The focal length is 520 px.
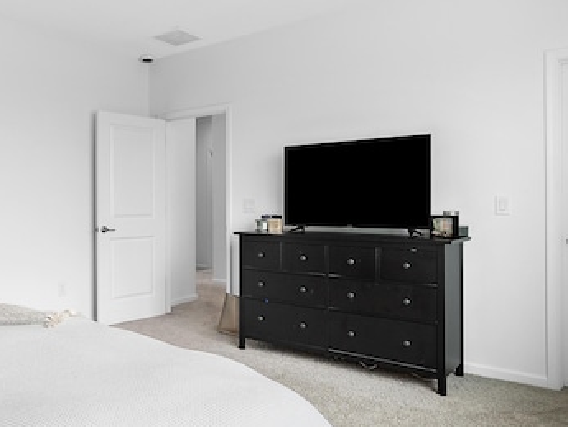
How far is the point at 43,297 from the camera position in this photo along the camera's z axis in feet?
13.7

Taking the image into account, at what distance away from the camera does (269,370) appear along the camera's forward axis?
3.55 meters

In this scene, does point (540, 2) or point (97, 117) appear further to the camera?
point (97, 117)

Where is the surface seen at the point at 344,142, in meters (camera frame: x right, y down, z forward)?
(0.41, -0.51, 3.89)

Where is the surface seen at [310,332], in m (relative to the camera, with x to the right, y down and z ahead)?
(0.16, 0.82, 3.76)

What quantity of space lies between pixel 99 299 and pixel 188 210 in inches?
82.9

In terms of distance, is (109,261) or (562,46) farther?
(109,261)

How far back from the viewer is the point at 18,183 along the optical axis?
4.00 m

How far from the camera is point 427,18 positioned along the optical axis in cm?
379

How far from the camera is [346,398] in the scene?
3107 millimetres

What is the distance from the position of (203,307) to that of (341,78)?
2849 millimetres

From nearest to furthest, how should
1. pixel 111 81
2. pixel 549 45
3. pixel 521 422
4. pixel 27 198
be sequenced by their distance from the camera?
1. pixel 521 422
2. pixel 549 45
3. pixel 27 198
4. pixel 111 81

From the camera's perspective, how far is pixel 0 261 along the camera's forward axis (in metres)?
3.86

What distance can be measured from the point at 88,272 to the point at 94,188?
2.55 feet

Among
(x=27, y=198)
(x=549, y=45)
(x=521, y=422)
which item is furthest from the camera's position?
(x=27, y=198)

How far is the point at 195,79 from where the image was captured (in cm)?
490

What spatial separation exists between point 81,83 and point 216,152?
359 cm

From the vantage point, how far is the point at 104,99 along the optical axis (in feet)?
15.6

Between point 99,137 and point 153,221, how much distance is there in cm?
101

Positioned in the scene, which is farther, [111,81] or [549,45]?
[111,81]

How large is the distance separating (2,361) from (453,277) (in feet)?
9.28

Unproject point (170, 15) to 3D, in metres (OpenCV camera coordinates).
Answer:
(-0.90, -1.55, 4.00)

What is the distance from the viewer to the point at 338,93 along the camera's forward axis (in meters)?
4.14
